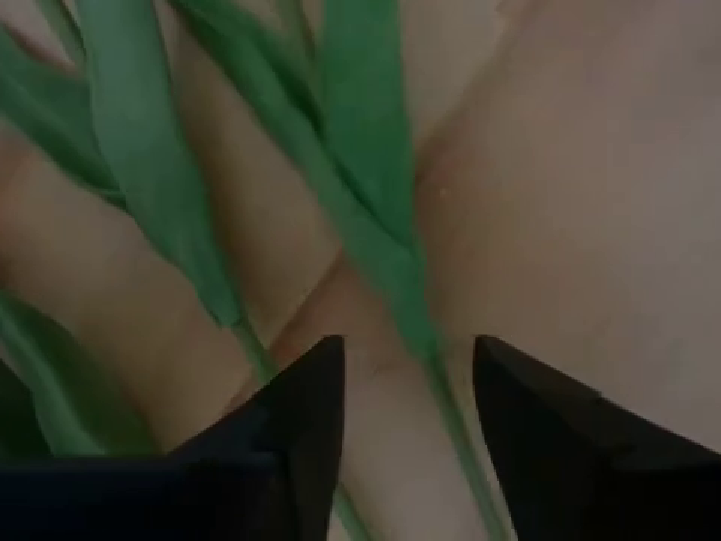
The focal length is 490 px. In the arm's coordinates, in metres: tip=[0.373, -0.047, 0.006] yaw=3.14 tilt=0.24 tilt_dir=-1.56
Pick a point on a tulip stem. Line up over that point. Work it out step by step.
Tulip stem: at (440, 394)
Going straight down, the gripper lands at: (410, 347)
Gap right in the image ≈ 0.008 m
Gap up in the image ≈ -0.013 m
Image right, in the arm's axes = (cos(yaw), sin(yaw)) = (cos(3.14), sin(3.14)) = (-1.000, 0.002)
Image up, in the arm's axes = (-sin(yaw), cos(yaw)) = (-0.002, -1.000)
Move = gap right * image right + gap up * image up = 0.008 * (-1.000, 0.002) + (-0.013) * (-0.002, -1.000) = (-0.008, 0.013) m
Goal = tip + move = (0.373, -0.047) + (-0.008, 0.013) = (0.365, -0.034) m
Length of the move = sqrt((-0.008)^2 + 0.013^2) = 0.015 m
Lined up to begin with (within 0.02 m)? 0.015 < 0.02, so yes
